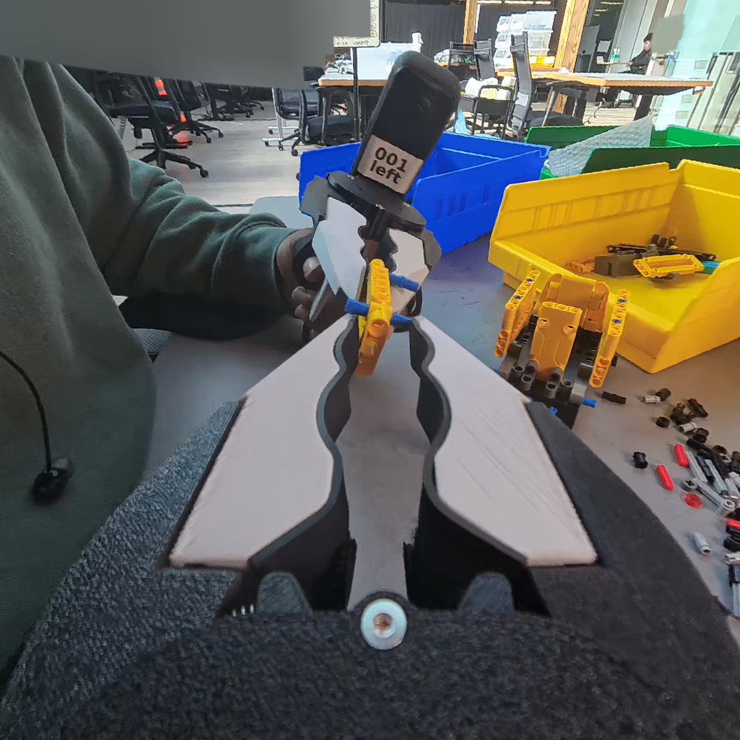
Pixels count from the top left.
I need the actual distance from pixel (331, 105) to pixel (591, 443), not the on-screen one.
3.946 metres or so.

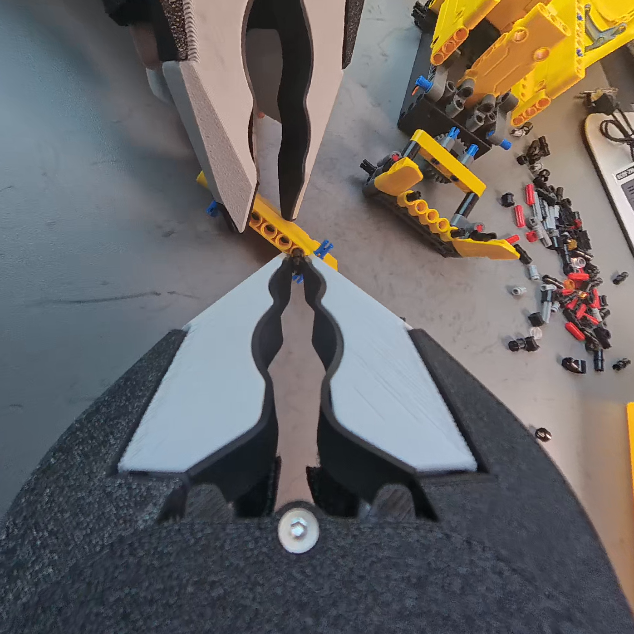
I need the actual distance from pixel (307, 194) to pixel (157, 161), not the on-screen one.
0.074 metres or so.

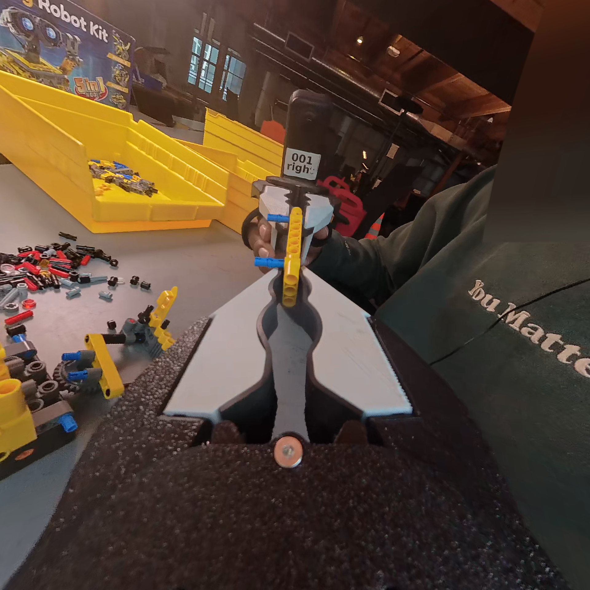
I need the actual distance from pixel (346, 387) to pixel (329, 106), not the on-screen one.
0.274 metres or so.

